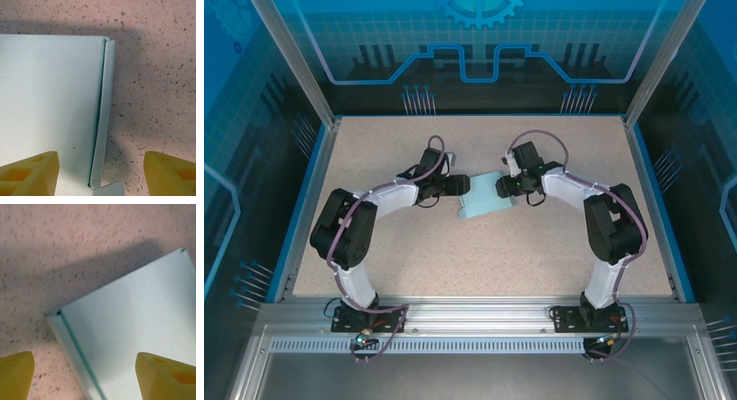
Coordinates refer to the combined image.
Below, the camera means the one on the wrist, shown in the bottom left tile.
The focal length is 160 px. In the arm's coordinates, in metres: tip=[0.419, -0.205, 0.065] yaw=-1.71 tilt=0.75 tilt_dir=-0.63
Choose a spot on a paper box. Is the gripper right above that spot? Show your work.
Paper box: pixel (135, 326)
Spot straight below the gripper: (74, 356)
Error right in the picture ~ 0.052 m
Error up in the picture ~ 0.020 m
Picture right, in the arm's axes = (cos(yaw), sin(yaw)) = (cos(-1.71), sin(-1.71)) = (-0.139, -0.990)
Picture up, in the arm's axes = (-sin(yaw), cos(yaw)) = (0.990, -0.139)
Move = error right * picture right + error up * picture up = 0.052 * (-0.139, -0.990) + 0.020 * (0.990, -0.139) = (0.013, -0.054) m
Target = tip + move = (0.419, -0.205) + (0.013, -0.054) = (0.432, -0.259) m
Length of the move = sqrt(0.013**2 + (-0.054)**2) = 0.056 m
Lined up (within 0.02 m)? 0.056 >= 0.02, so no
